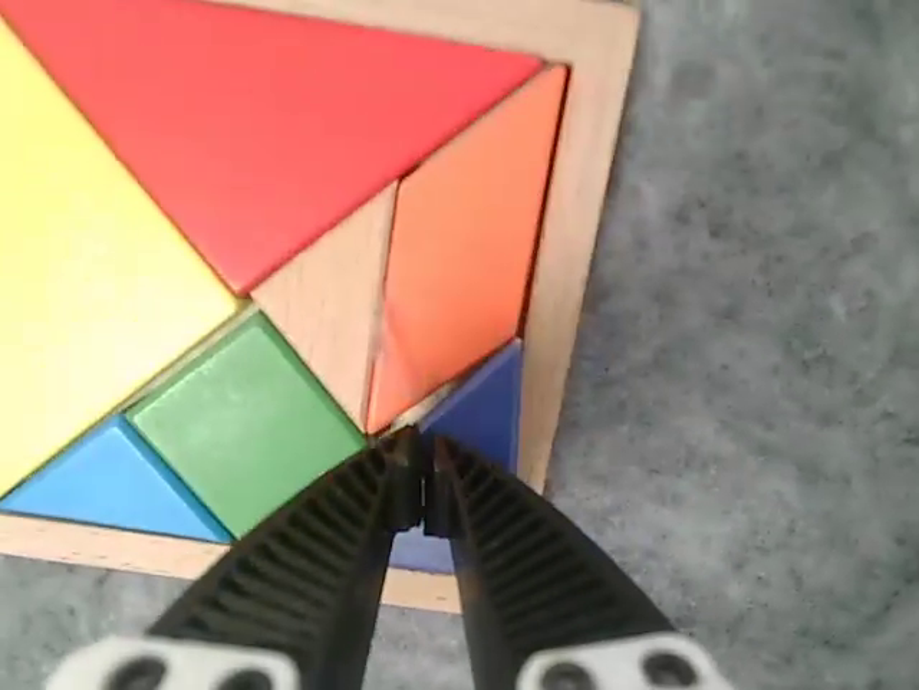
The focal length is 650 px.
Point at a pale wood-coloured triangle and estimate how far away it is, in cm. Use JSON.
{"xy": [332, 308], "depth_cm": 12.8}
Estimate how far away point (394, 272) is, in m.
0.126
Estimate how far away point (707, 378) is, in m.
0.133
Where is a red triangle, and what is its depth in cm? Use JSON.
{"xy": [274, 130], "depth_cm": 11.8}
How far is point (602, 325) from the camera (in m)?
0.131
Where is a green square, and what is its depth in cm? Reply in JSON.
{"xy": [246, 423], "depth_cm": 13.3}
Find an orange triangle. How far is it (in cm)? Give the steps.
Position in the image: (467, 245)
Opposite edges: (391, 235), (533, 262)
Size in the image = sqrt((533 - 391)^2 + (262 - 235)^2) = 145 px
Real size: about 2.8 cm
Depth = focal length * real size / size in the image = 650 * 2.8 / 145 = 12.6 cm
